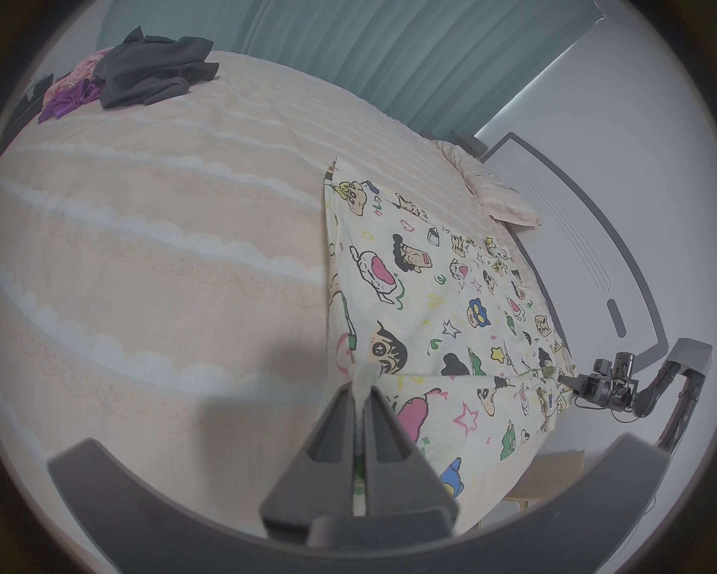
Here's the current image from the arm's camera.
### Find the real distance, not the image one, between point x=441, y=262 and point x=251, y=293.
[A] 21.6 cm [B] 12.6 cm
A

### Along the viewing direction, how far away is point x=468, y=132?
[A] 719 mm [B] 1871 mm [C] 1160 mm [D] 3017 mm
C

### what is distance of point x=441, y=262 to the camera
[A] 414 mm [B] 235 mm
B

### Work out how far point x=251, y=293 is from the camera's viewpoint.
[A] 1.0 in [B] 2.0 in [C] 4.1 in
C

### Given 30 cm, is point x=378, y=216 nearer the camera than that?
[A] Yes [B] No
A

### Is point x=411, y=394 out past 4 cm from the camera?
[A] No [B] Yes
B

